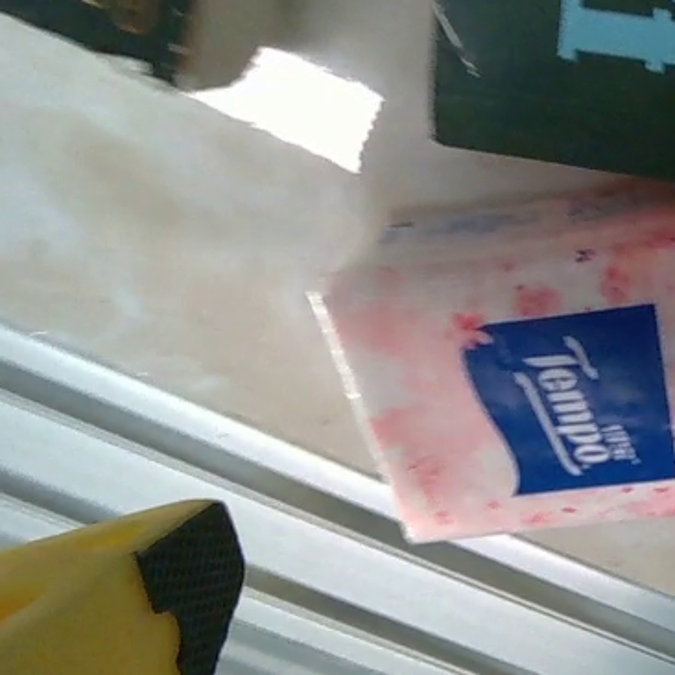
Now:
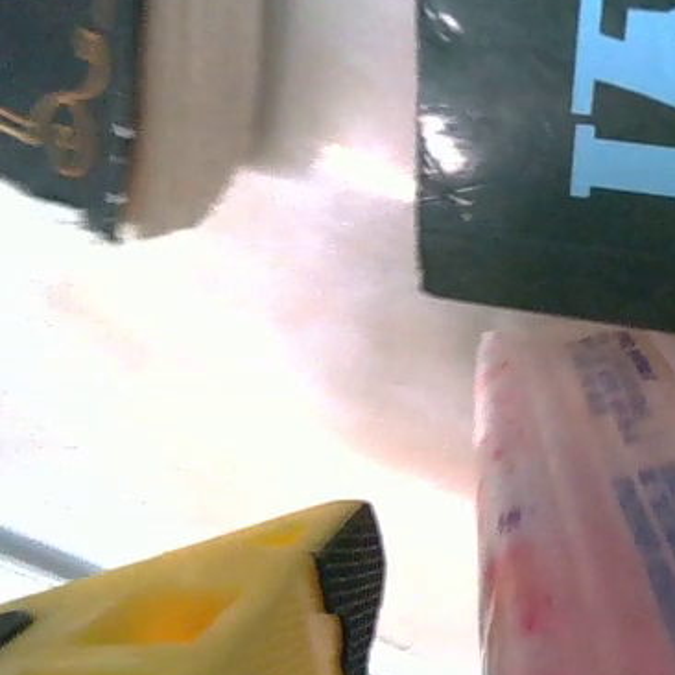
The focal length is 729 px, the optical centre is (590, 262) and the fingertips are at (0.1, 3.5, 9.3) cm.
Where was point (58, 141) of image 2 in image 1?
[121, 2]
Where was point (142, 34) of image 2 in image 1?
out of view
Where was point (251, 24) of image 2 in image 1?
out of view
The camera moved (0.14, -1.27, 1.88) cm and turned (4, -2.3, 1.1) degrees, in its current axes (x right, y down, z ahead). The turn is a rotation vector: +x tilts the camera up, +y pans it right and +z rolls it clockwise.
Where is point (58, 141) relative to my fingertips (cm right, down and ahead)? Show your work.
Match in image 1: (121, 2)
Lens distortion: small
Corrected for the turn = (121, 2) rotated by (-4, 2.3, -1.1) degrees = (167, 72)
Disparity in x = 167 - 58 = 109 px
Pixels from centre = 167 - 590 = -423 px
Depth = (focal length * move right - pixels from centre * move ahead) / disparity = (729 * 0.14 - (-423) * 1.88) / 109 = (102.06 - (-795.24)) / 109 = 897.3 / 109 = 8.2 cm
Right of the camera = (x - centre x) * depth / focal length = (58 - 590) * 8.2 / 729 = -6.0 cm
Down from the camera = (y - centre y) * depth / focal length = (141 - 262) * 8.2 / 729 = -1.4 cm
From the fingertips = (right, down, depth) - fingertips = (-6.0, -1.4, 8.2) - (0.1, 3.5, 9.3) = (-6.1, -4.9, -1.1) cm
If I closed now, would that point be between the fingertips? no
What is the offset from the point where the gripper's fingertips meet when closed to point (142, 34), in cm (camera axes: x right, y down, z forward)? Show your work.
Match in image 1: out of view, so can't triangulate
Depth by eye ~ 7.6 cm
Right of the camera = (x - centre x) * depth / focal length = (142 - 590) * 7.6 / 729 = -4.7 cm
Down from the camera = (y - centre y) * depth / focal length = (34 - 262) * 7.6 / 729 = -2.4 cm
From the fingertips = (right, down, depth) - fingertips = (-4.7, -2.4, 7.6) - (0.1, 3.5, 9.3) = (-4.8, -5.9, -1.7) cm
If I closed now, would that point be between the fingertips? no
